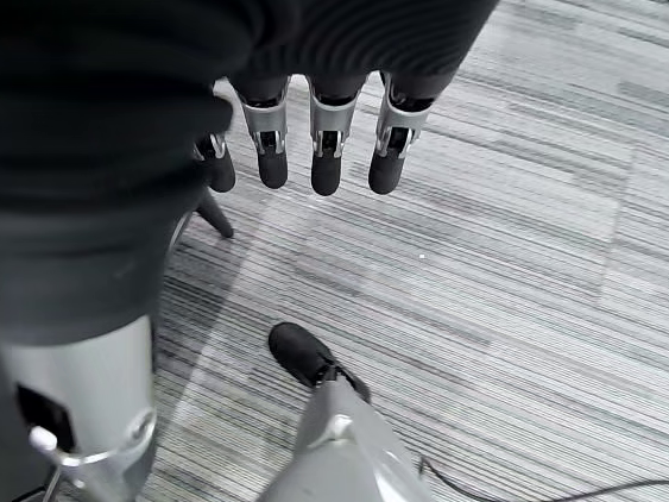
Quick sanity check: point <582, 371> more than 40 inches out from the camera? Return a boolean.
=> False
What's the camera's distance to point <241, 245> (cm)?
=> Roughly 65.2 centimeters.
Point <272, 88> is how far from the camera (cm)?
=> Roughly 11.3 centimeters from the viewpoint.
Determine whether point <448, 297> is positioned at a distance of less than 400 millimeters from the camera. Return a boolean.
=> False
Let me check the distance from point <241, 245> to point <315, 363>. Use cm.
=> Approximately 24.3 centimeters.
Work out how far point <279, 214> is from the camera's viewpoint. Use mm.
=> Roughly 668 millimeters from the viewpoint.
